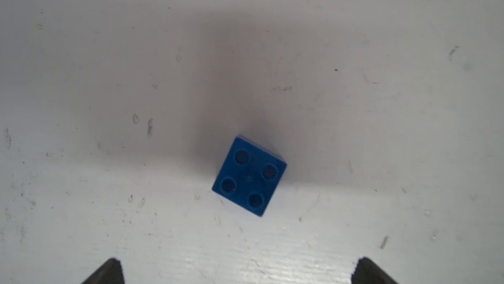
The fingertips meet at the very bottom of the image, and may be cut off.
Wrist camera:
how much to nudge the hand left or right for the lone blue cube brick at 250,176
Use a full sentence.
I need to move sideways to line up with the lone blue cube brick at 250,176, and the move is 0.8 cm to the right.

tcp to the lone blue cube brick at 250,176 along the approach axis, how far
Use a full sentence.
The forward offset of the lone blue cube brick at 250,176 from the gripper's fingertips along the gripper's pointing direction is 4.5 cm.

